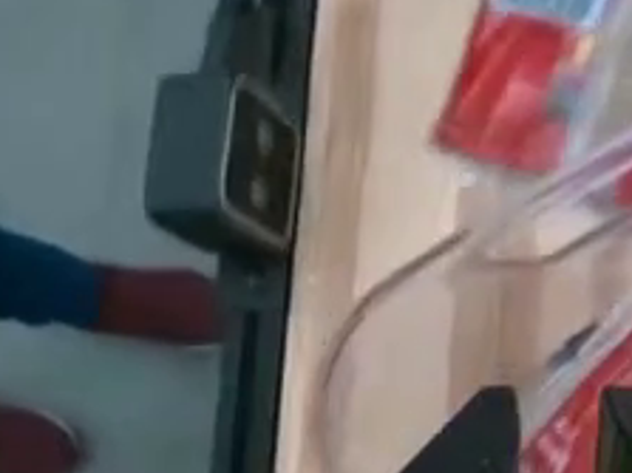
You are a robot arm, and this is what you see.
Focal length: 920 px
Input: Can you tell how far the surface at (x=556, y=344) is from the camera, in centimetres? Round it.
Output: around 27cm
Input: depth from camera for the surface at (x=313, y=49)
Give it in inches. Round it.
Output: around 13in
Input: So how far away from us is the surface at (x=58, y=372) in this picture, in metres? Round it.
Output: around 1.35m
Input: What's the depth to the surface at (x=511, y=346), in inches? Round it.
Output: around 11in
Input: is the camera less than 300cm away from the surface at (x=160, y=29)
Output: yes
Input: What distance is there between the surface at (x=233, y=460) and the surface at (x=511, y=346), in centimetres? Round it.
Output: around 10cm
